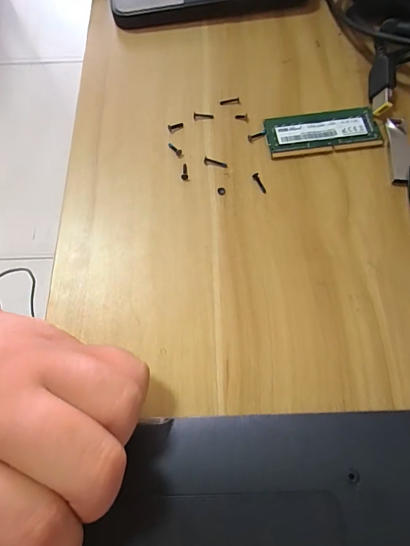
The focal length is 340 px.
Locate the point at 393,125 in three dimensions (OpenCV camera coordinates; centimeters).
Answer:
(11.6, -9.1, 21.4)

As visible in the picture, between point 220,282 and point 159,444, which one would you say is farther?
point 220,282

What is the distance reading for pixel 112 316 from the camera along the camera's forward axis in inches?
6.90

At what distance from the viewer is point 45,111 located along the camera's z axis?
4.300 ft

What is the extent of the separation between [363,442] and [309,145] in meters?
0.165

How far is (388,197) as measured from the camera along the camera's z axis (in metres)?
0.198

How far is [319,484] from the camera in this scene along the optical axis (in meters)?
0.124

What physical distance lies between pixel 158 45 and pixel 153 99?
5.4 centimetres

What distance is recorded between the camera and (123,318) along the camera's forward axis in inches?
6.90

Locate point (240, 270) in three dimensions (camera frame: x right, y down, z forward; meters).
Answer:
(0.020, -0.001, 0.186)

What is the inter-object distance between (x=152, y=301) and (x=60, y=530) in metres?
0.103

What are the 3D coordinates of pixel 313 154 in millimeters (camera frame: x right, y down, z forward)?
(66, -72, 210)

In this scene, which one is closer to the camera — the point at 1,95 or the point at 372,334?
the point at 372,334

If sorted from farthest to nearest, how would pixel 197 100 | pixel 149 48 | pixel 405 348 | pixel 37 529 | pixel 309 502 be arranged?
pixel 149 48 → pixel 197 100 → pixel 405 348 → pixel 309 502 → pixel 37 529

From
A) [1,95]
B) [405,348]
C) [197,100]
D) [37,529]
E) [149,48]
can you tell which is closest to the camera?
[37,529]

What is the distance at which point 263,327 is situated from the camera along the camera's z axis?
17.6 centimetres

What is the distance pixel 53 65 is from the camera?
1233 mm

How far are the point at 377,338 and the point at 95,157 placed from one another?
0.637 ft

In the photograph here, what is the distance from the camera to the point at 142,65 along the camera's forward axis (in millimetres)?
240

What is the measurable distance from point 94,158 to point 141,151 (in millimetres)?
31

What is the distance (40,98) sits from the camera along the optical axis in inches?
50.63

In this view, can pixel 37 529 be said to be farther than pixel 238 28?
No

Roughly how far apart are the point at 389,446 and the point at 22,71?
154.6cm
